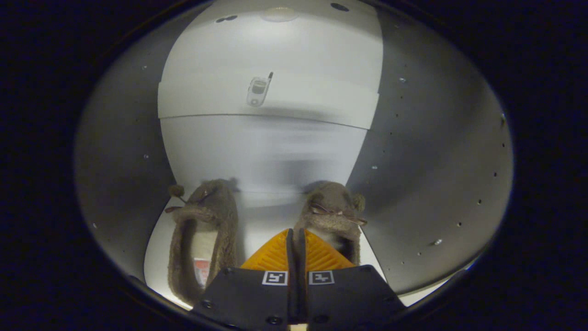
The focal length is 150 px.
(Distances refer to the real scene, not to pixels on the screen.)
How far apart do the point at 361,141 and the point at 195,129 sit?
0.272 m

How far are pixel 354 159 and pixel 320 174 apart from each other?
0.226ft

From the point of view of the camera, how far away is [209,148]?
21.0 cm

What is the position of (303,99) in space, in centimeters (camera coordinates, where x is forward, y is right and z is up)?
(18.7, 0.8, 11.5)

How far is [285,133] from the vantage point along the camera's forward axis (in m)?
0.216

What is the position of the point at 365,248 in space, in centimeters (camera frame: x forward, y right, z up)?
(18.3, 10.1, -13.2)

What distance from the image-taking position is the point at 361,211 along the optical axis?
21.9 cm

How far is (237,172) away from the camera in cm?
24.6

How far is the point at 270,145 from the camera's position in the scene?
22.6cm

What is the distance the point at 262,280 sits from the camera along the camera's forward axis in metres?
0.058

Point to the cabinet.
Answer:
(427, 151)

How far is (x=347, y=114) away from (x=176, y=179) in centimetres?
34.3

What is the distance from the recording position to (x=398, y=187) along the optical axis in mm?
148

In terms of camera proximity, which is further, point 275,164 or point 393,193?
point 275,164

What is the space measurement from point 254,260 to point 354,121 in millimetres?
239

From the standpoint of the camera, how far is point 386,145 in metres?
0.173

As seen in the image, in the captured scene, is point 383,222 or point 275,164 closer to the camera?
point 383,222

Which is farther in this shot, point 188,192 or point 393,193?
point 188,192
